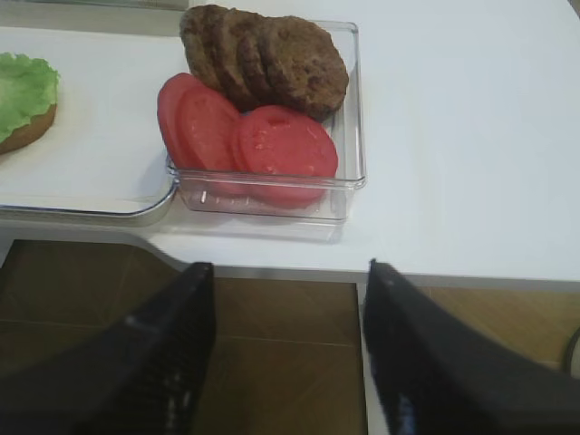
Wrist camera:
**Question:** How far away does the point at x=457, y=258 sit from the point where this was shot?
A. 52.8 cm
B. 31.5 cm
**Answer:** B

**Question:** Distance of the point at x=271, y=345 from the lens?
A. 212.1 cm
B. 400.6 cm
C. 59.4 cm
D. 112.3 cm
**Answer:** D

**Question:** Estimate the real-world distance between the point at x=447, y=47 and the point at x=374, y=66.
A. 3.1 cm
B. 8.9 cm
C. 5.3 cm
D. 1.9 cm
**Answer:** B

**Question:** What's the camera depth reading for the point at x=321, y=18?
A. 103.0 cm
B. 23.9 cm
C. 11.5 cm
D. 49.6 cm
**Answer:** D

**Question:** farther from camera: the point at x=229, y=143 or the point at x=65, y=35?
A. the point at x=229, y=143
B. the point at x=65, y=35
**Answer:** B

**Question:** Report the depth value at the point at x=374, y=66.
A. 26.9 cm
B. 44.8 cm
**Answer:** B

**Question:** Between the point at x=65, y=35 and the point at x=229, y=143, how far is it?
A. 25.8 cm
B. 44.4 cm
C. 76.3 cm
D. 15.0 cm
**Answer:** A

**Question:** The point at x=457, y=258 and the point at x=271, y=345: distance?
A. 179.5 cm
B. 43.7 cm
C. 21.5 cm
D. 88.5 cm
**Answer:** D

